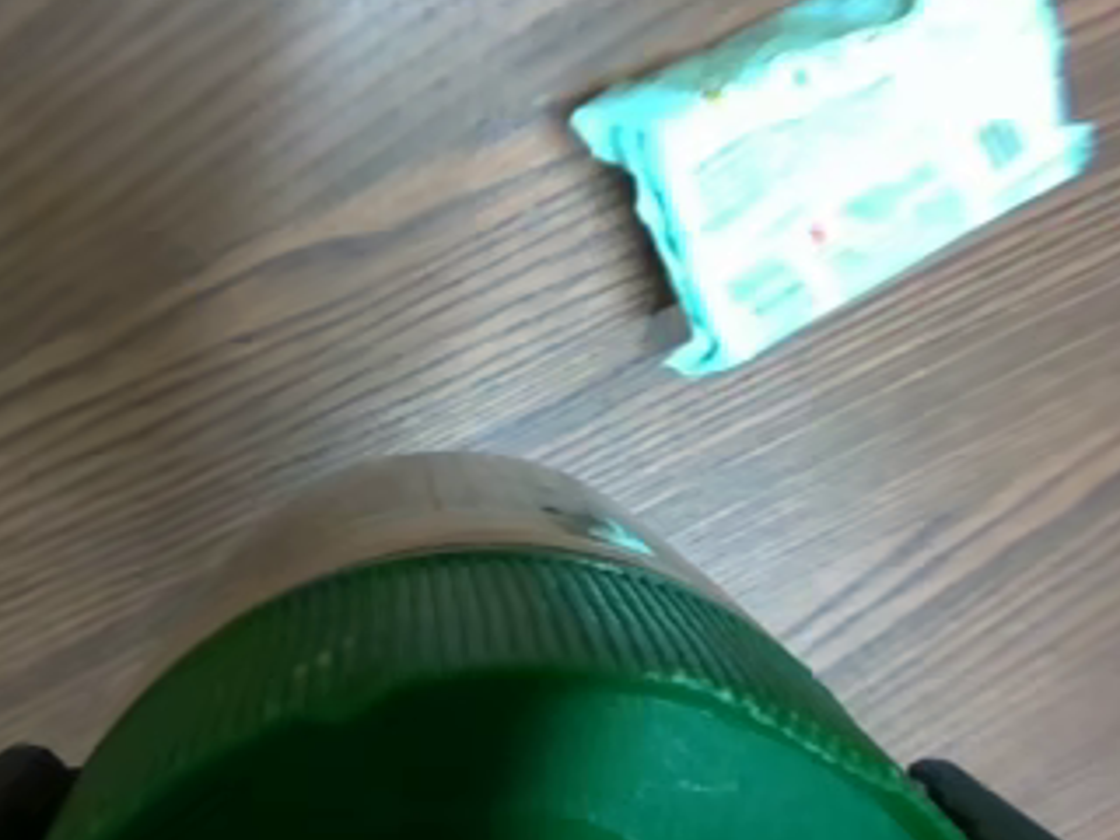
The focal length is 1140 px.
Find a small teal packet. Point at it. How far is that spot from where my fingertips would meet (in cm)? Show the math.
Where the fingertips would meet: at (469, 818), depth: about 9.5 cm
Small teal packet: at (831, 145), depth: about 26.4 cm
Ahead = object depth - fingertip depth = 26.4 - 9.5 = 16.9 cm
Right of the fingertips: about 8.2 cm
Down from the fingertips: about -9.7 cm
Total distance = sqrt(ahead^2 + right^2 + down^2) = sqrt(16.9^2 + 8.2^2 + (-9.7)^2) = 21.1 cm
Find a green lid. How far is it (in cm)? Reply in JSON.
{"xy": [488, 803], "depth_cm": 6.2}
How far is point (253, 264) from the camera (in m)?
0.279
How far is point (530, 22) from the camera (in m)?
0.270
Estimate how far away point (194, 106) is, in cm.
26.4
